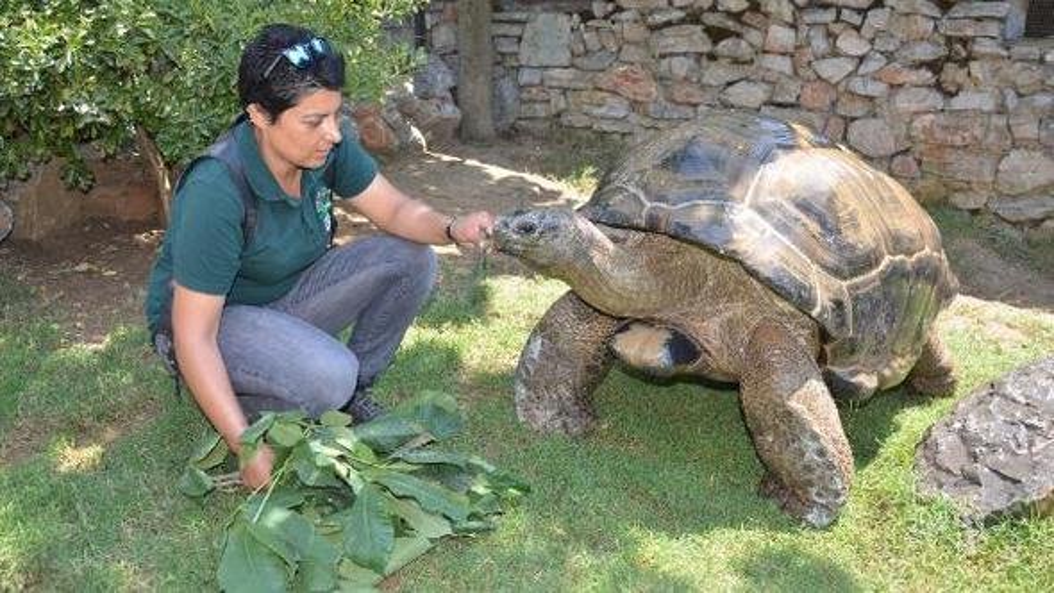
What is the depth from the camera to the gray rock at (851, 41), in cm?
816.4
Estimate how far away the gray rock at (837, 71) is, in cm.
829.7
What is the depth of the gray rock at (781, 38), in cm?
841.4
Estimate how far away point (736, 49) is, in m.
8.59
